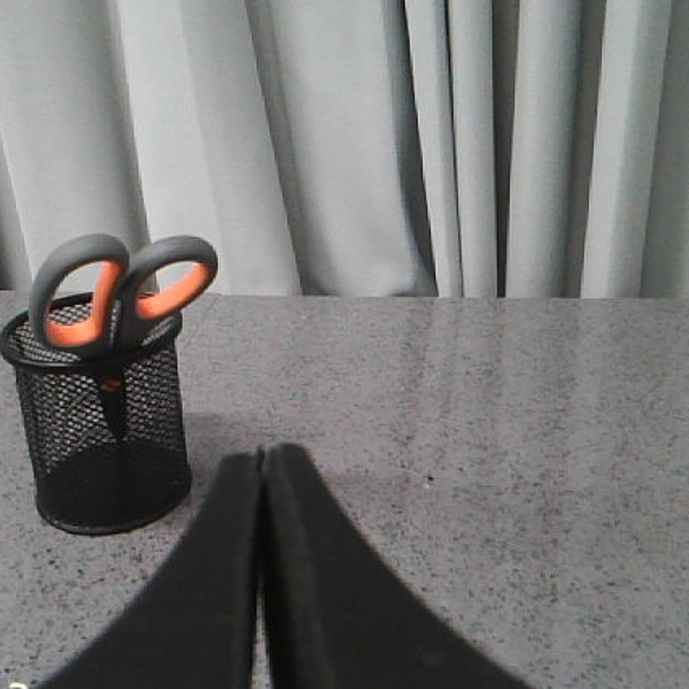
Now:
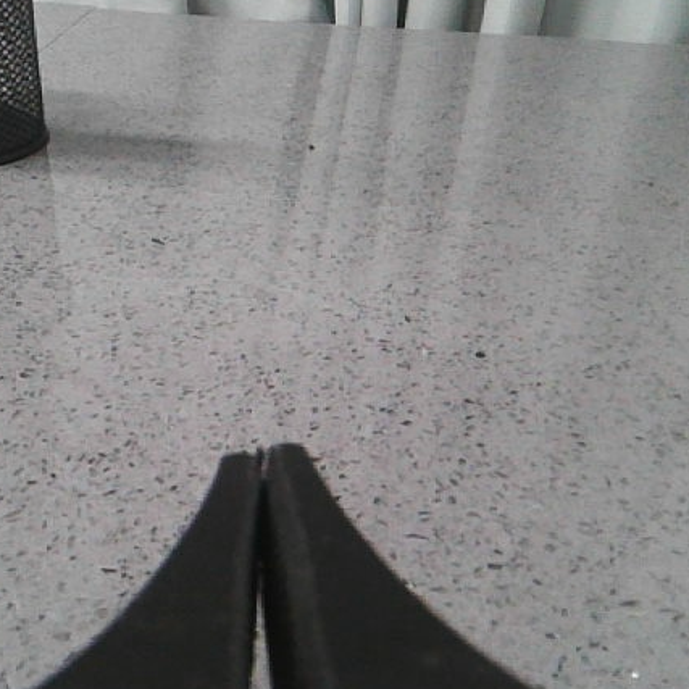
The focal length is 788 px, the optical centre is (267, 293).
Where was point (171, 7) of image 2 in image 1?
[287, 289]
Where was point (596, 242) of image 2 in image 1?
out of view
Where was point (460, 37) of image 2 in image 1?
[562, 307]
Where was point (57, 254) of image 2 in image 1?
hidden
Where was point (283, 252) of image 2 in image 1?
hidden
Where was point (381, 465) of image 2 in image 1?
out of view
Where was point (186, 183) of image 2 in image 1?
hidden
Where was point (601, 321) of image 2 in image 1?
out of view
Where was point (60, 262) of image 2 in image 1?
hidden
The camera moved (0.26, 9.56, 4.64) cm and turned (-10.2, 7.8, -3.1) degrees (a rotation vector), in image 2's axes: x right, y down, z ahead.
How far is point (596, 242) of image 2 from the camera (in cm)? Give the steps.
Match in image 1: out of view, so can't triangulate
Estimated depth ~ 31.5 cm
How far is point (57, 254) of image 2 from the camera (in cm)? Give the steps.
Match in image 1: hidden, so can't triangulate
Estimated depth ~ 29.1 cm
